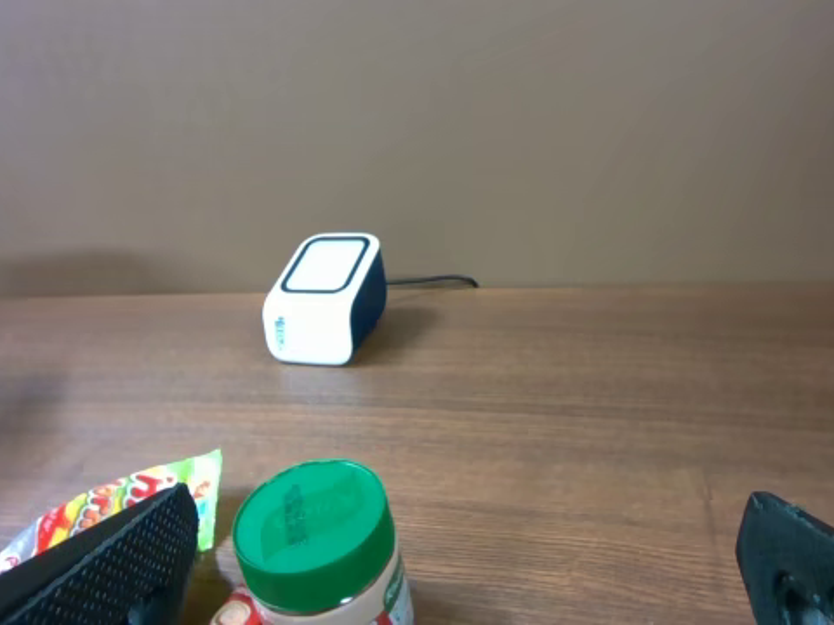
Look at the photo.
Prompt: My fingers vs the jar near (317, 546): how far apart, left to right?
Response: left 2.3 inches

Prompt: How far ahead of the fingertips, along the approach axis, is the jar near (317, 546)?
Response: 3.5 inches

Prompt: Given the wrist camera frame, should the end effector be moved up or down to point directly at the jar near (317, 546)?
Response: down

